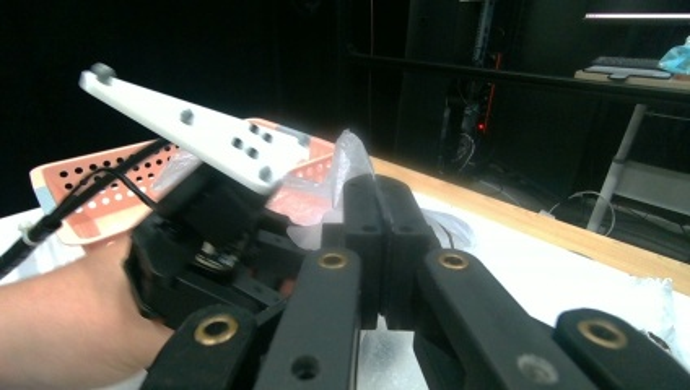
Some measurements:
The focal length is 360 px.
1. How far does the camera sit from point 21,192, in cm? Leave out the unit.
85.6
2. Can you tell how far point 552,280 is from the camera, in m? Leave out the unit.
0.342
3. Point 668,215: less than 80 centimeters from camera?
No.
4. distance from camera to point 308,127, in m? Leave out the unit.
1.452
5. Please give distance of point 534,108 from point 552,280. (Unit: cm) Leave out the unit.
159.0
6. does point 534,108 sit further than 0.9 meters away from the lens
Yes.
